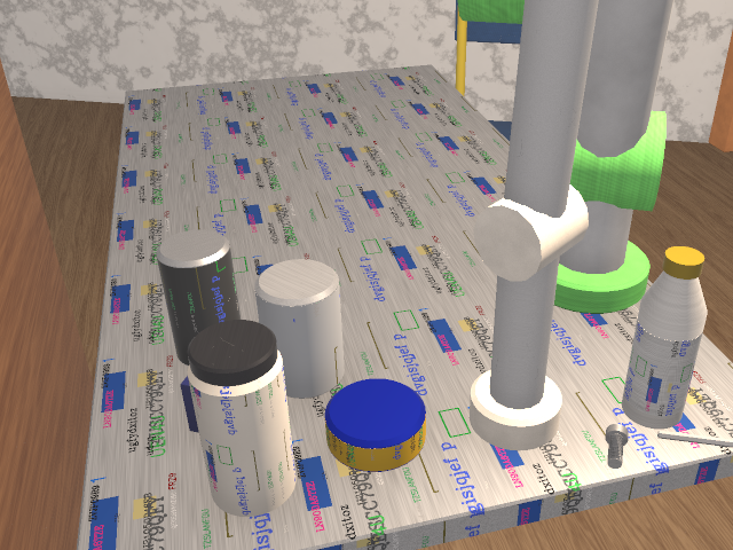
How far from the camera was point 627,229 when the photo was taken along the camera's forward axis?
79.9 centimetres

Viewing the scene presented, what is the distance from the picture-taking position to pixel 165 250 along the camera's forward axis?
708mm

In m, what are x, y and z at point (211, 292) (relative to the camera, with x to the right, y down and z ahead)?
(-0.141, 0.016, 0.709)

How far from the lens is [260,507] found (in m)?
0.588

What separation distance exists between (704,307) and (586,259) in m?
0.204

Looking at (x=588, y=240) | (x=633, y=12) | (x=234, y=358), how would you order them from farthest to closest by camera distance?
(x=588, y=240) > (x=633, y=12) > (x=234, y=358)

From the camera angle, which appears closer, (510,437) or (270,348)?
(270,348)

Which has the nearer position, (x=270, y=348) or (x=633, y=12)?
(x=270, y=348)

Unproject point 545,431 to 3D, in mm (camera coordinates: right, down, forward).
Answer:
(150, 131, 637)

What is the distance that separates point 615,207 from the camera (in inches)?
30.33

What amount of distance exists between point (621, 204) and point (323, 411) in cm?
36.0

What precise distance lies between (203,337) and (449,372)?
0.272m

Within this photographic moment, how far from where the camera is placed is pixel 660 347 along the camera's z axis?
618mm

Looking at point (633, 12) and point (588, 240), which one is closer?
point (633, 12)

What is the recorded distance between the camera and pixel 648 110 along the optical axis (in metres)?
0.706

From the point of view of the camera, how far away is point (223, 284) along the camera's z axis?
0.716 metres

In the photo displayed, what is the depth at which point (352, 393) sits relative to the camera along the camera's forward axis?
26.11 inches

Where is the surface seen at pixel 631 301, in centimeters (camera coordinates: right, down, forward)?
(28.3, 2.9, 81.0)

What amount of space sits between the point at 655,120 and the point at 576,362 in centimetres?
24.7

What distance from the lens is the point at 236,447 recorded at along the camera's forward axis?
553mm

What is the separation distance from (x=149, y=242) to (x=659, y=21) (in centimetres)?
64.0

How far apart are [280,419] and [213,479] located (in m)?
0.073

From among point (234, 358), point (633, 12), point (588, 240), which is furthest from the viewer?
point (588, 240)
